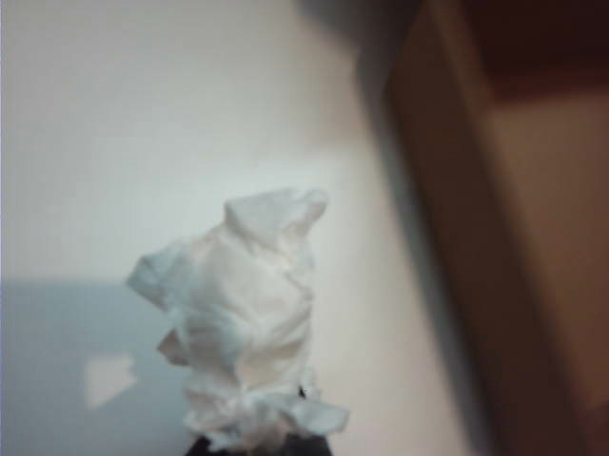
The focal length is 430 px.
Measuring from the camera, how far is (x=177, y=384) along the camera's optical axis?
173 millimetres

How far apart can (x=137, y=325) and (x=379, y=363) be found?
0.339ft

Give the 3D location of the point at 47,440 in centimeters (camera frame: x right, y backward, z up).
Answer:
(-9.8, -16.0, -7.8)

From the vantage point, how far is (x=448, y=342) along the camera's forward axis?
0.20 metres

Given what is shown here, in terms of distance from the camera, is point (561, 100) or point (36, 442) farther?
point (561, 100)

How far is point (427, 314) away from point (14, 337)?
0.17 m

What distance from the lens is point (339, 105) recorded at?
220mm

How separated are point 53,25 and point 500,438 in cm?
27.3

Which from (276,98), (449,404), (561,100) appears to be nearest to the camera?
(449,404)

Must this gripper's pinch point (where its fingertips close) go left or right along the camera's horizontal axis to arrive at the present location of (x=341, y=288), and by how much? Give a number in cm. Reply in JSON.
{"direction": "right", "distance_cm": 2.2}

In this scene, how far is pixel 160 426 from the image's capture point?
0.17m

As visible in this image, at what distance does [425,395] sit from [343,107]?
0.14 meters

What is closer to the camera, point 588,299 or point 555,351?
point 555,351

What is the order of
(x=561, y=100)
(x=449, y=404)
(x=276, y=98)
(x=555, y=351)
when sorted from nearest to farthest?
1. (x=555, y=351)
2. (x=449, y=404)
3. (x=276, y=98)
4. (x=561, y=100)

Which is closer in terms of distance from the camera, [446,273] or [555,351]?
[555,351]

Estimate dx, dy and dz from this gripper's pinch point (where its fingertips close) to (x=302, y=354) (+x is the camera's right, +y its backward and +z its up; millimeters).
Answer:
(7, 3, 11)

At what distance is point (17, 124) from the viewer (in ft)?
0.61

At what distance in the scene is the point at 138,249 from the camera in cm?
18.3

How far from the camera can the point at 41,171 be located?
0.601 ft

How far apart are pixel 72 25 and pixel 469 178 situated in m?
0.19

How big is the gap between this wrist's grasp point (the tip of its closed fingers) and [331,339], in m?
0.10

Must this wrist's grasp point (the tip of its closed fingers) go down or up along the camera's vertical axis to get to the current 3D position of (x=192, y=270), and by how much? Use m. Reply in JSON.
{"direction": "up", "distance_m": 0.029}

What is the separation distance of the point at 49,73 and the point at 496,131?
0.22m

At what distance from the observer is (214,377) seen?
8.8cm

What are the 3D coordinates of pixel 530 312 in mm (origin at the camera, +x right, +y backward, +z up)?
(77, -153, -29)

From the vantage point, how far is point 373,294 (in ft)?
0.65

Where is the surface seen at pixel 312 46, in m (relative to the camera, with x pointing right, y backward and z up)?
(0.000, -0.226, 0.095)
